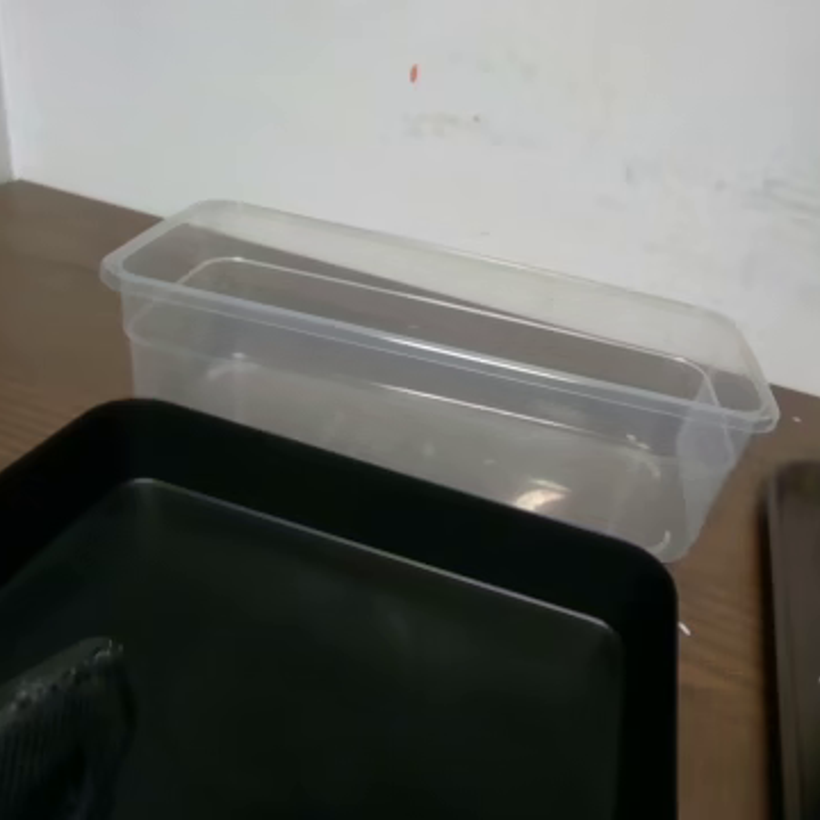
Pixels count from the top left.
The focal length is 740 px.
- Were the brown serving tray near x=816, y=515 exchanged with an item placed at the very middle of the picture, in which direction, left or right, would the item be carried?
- right
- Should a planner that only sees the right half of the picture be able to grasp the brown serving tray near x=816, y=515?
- yes
